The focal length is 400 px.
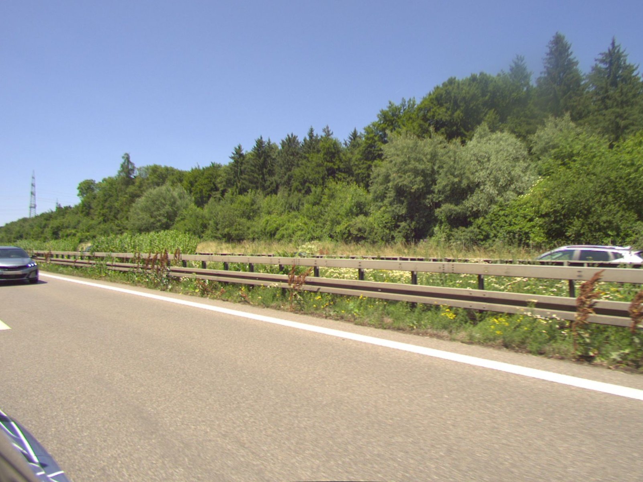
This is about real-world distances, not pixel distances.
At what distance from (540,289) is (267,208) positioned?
5837 centimetres

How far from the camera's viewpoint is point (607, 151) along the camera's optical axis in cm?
3086

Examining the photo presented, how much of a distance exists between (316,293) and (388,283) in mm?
1860

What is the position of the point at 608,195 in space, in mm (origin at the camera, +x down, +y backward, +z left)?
(-3146, -27738, -20561)

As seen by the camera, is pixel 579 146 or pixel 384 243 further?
pixel 384 243

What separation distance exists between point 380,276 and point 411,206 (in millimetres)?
30457

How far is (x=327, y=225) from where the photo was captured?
51581mm

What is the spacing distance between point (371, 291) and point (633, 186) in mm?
29829

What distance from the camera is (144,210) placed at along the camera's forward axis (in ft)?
268

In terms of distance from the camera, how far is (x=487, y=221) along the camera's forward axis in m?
34.1

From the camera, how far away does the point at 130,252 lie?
57.3 ft

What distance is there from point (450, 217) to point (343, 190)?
720 inches

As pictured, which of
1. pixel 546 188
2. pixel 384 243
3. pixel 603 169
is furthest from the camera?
pixel 384 243

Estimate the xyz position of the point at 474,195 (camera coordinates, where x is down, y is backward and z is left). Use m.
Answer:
(-4.32, -38.12, -14.82)

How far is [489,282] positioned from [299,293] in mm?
4448

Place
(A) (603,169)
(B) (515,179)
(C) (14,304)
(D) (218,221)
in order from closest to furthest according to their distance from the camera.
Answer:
1. (C) (14,304)
2. (A) (603,169)
3. (B) (515,179)
4. (D) (218,221)

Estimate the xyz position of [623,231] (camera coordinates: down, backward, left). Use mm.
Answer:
(-632, -27342, -21384)

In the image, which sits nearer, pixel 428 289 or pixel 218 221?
pixel 428 289

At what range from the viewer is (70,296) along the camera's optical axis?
1230 cm

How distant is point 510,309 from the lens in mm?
5801

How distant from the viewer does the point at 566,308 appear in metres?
5.34

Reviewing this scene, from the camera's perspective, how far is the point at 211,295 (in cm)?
1179

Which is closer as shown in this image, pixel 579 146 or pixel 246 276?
pixel 246 276
